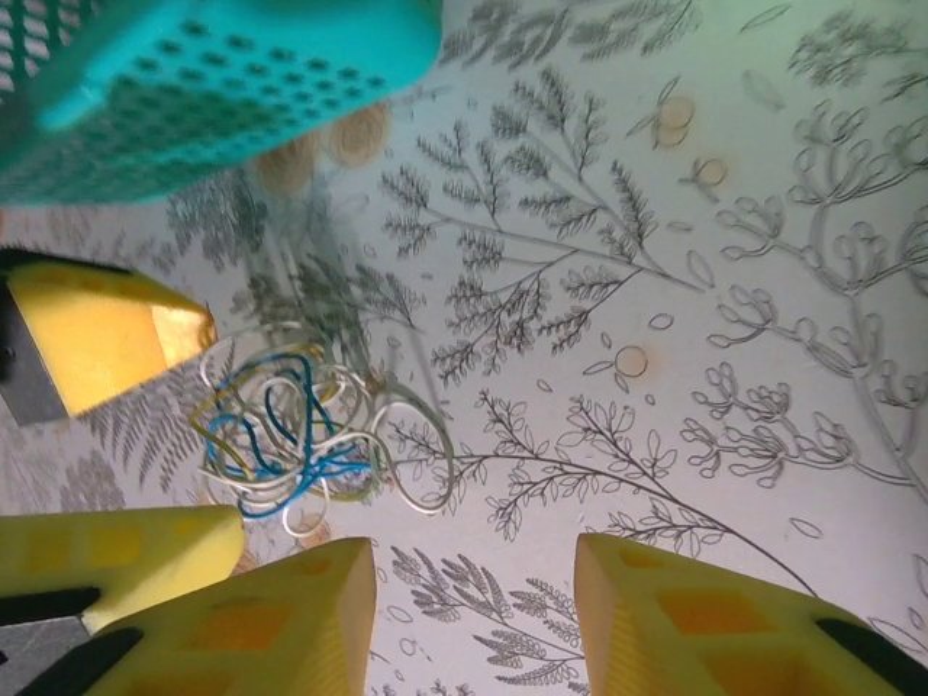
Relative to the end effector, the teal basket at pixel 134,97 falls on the left.
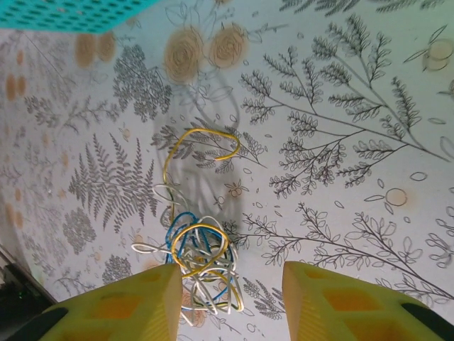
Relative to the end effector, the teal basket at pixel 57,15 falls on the left.
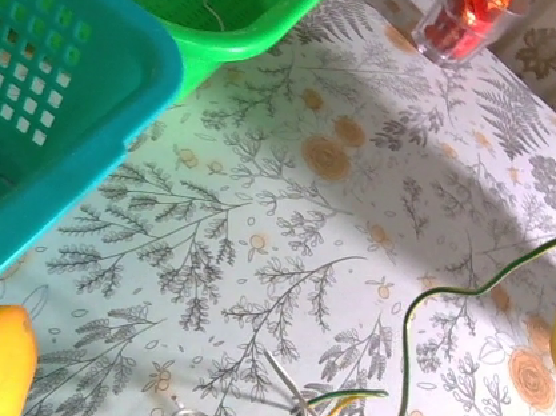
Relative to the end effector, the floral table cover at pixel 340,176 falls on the right.
